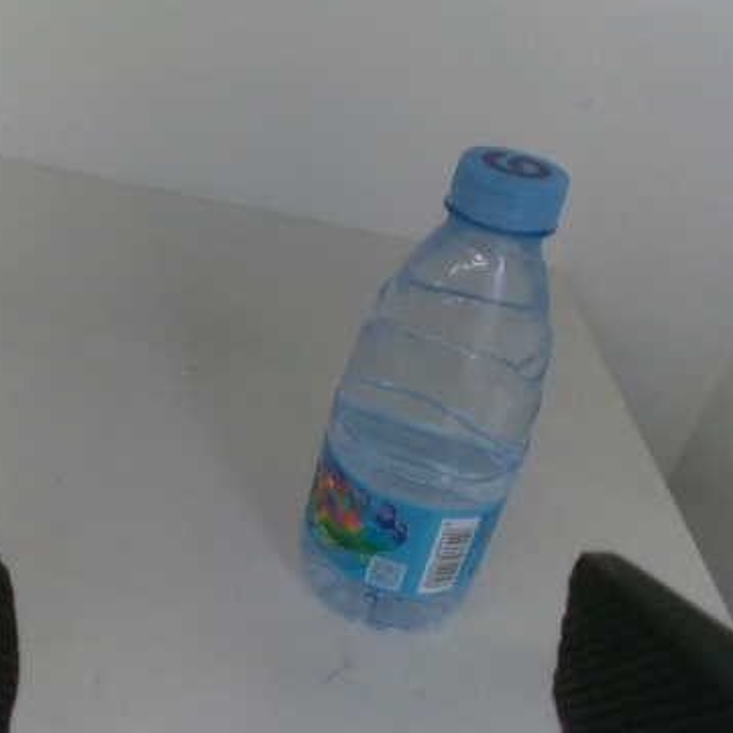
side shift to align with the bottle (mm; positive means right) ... 48
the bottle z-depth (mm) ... 267
